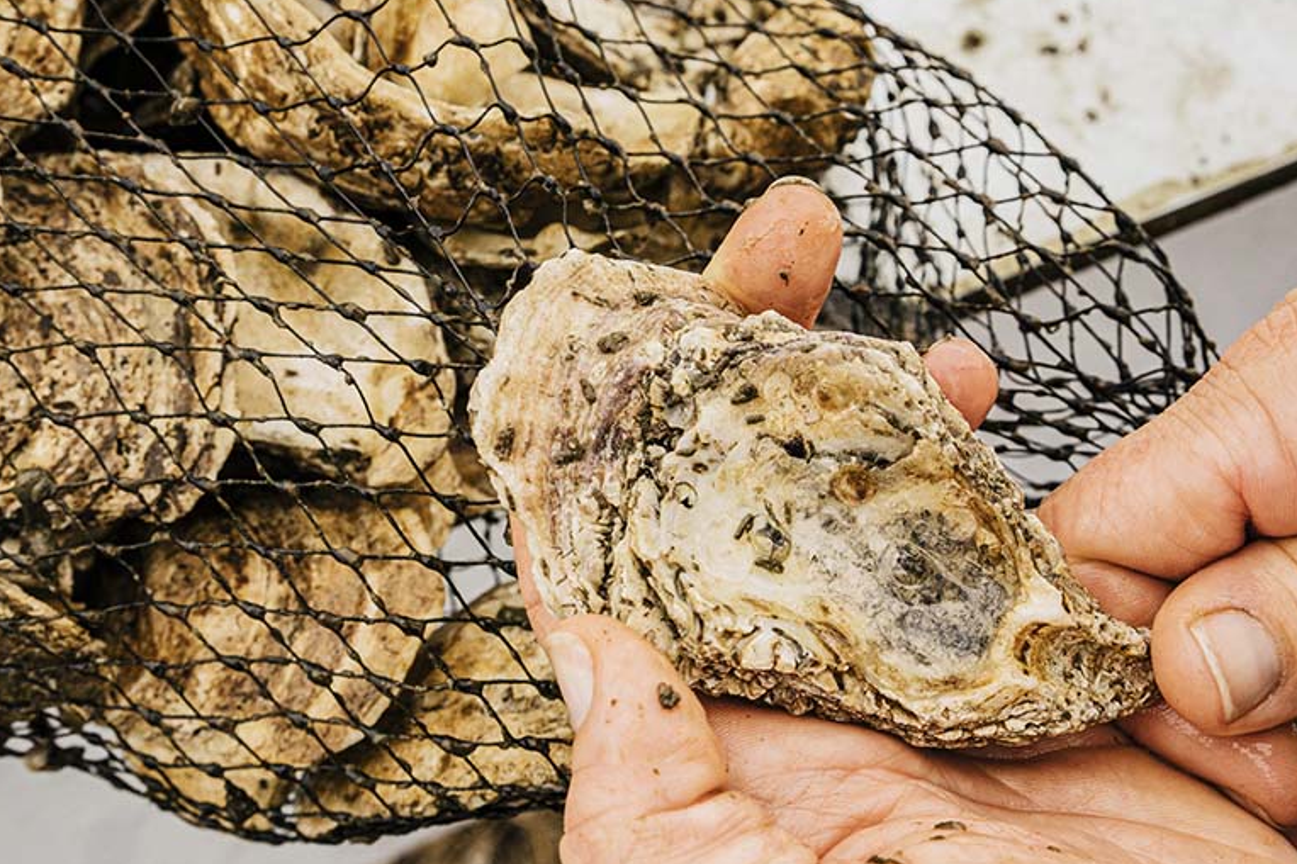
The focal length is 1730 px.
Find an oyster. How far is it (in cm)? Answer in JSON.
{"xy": [788, 516], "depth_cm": 23.7}
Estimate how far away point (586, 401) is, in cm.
25.2
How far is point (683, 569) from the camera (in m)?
0.241
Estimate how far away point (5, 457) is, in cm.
29.1
